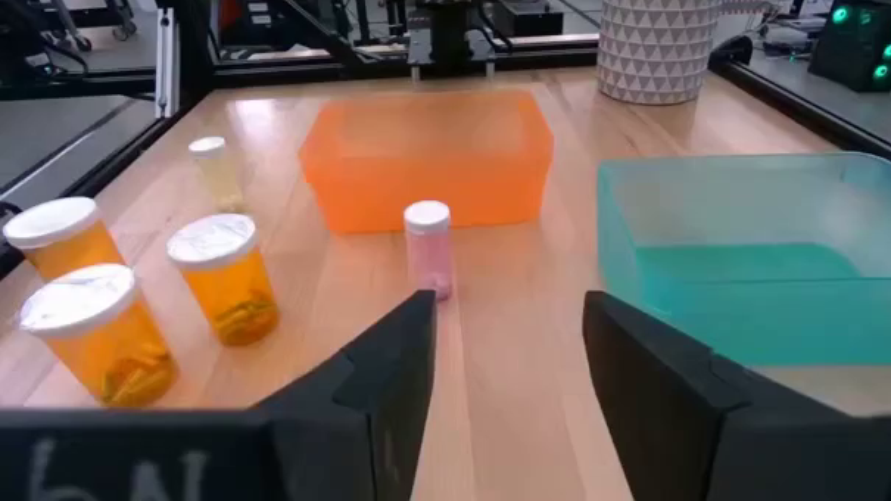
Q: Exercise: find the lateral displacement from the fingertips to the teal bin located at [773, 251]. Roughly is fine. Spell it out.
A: Twenty-one centimetres to the right.
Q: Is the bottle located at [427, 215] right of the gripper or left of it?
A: Left.
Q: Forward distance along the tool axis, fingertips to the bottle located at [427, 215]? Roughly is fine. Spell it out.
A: Seventeen centimetres.
